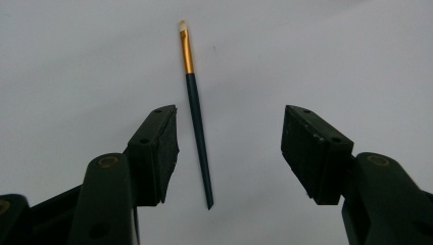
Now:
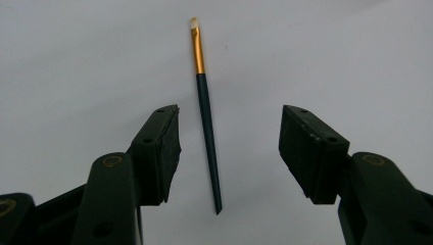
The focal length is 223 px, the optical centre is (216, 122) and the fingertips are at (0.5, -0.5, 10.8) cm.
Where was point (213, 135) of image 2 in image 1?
[204, 136]
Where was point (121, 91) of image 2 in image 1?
[116, 94]
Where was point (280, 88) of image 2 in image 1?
[271, 88]
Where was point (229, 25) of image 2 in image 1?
[216, 27]
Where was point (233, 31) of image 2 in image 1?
[220, 32]
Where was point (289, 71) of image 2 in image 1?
[279, 71]
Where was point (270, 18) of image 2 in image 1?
[255, 20]
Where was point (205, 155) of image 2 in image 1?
[196, 154]
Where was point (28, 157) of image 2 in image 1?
[25, 159]
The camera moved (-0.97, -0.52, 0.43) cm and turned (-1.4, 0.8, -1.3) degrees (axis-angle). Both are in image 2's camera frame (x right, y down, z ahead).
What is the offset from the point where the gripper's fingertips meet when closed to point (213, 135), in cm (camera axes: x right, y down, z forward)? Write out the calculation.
In image 1: (204, 136)
Lens distortion: small
Without the rotation = (204, 136) rotated by (1.4, -0.8, 1.3) degrees = (201, 130)
Parallax in x = 201 - 213 = -12 px
Pixels from centre = 201 - 216 = -15 px
Depth = (focal length · move right - pixels from centre · move ahead) / parallax = (223 · (-0.97) - (-15) · 0.43) / (-12) = (-216.31 - (-6.45)) / (-12) = -209.86 / (-12) = 17.5 cm
Right of the camera = (x - centre x) · depth / focal length = (213 - 216) · 17.5 / 223 = -0.2 cm
Down from the camera = (y - centre y) · depth / focal length = (135 - 122) · 17.5 / 223 = 1.0 cm
Offset = (right, down, depth) - fingertips = (-0.2, 1.0, 17.5) - (0.5, -0.5, 10.8) = (-0.7, 1.5, 6.7) cm
Between the fingers? no
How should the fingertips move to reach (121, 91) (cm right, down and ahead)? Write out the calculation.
In image 1: (116, 94)
Lens distortion: small
Without the rotation = (116, 94) rotated by (1.4, -0.8, 1.3) degrees = (113, 86)
Parallax in x = 113 - 121 = -8 px, too small to triangulate
Depth by eye ≈ 16.5 cm
Right of the camera = (x - centre x) · depth / focal length = (121 - 216) · 16.5 / 223 = -7.0 cm
Down from the camera = (y - centre y) · depth / focal length = (91 - 122) · 16.5 / 223 = -2.3 cm
Offset = (right, down, depth) - fingertips = (-7.0, -2.3, 16.5) - (0.5, -0.5, 10.8) = (-7.5, -1.8, 5.7) cm
Between the fingers? no
